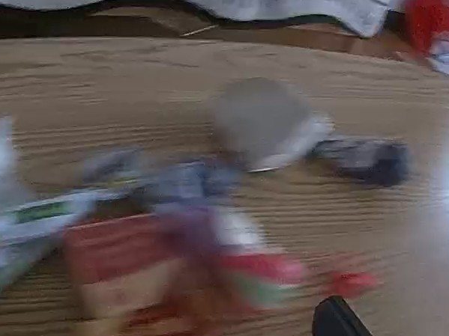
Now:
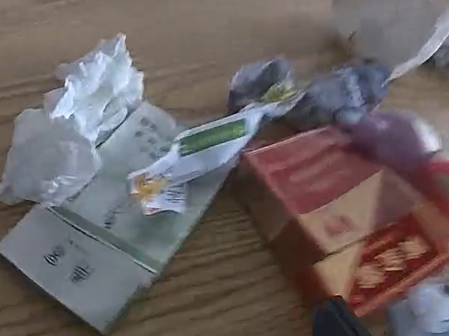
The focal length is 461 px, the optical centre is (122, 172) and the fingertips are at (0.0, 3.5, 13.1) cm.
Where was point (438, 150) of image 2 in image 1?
[248, 244]
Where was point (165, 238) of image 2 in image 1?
out of view
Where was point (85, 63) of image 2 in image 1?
out of view
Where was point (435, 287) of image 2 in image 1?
out of view
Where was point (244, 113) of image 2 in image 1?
[75, 195]
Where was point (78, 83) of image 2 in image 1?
out of view
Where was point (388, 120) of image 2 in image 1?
[202, 214]
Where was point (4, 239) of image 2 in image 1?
out of view
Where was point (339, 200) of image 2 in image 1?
[128, 277]
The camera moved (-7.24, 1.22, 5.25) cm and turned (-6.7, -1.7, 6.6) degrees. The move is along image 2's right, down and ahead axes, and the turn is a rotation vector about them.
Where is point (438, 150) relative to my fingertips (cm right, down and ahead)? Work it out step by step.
Match in image 1: (248, 244)
Lens distortion: too large to triangulate
Depth by eye ≈ 17.0 cm
Right of the camera ≈ 14.1 cm
Down from the camera ≈ -1.0 cm
From the fingertips = (right, down, depth) - fingertips = (14.1, -1.0, 17.0) - (0.0, 3.5, 13.1) = (14.1, -4.5, 3.9) cm
Between the fingers? no
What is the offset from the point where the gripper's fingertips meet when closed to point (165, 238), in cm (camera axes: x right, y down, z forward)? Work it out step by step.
Match in image 1: out of view, so can't triangulate
Depth by eye ≈ 17.4 cm
Right of the camera = (x - centre x) × depth / focal length = (165 - 122) × 17.4 / 461 = 1.6 cm
Down from the camera = (y - centre y) × depth / focal length = (238 - 172) × 17.4 / 461 = 2.5 cm
From the fingertips = (right, down, depth) - fingertips = (1.6, 2.5, 17.4) - (0.0, 3.5, 13.1) = (1.6, -1.0, 4.3) cm
Between the fingers? no
